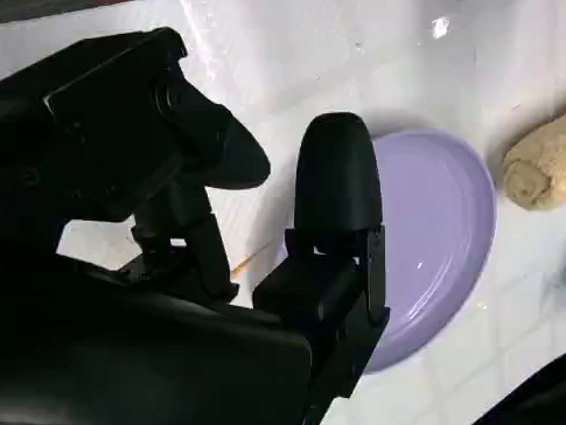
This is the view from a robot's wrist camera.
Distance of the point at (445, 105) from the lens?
35 centimeters

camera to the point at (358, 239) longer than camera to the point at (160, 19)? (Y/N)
N

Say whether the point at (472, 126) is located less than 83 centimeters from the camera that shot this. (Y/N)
Y

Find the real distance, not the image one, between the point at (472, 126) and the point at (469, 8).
9 centimeters

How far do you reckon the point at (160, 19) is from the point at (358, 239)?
19 centimeters

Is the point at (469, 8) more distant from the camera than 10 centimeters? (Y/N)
Y

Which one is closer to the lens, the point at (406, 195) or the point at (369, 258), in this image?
the point at (369, 258)

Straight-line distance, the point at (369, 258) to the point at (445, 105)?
28 centimeters

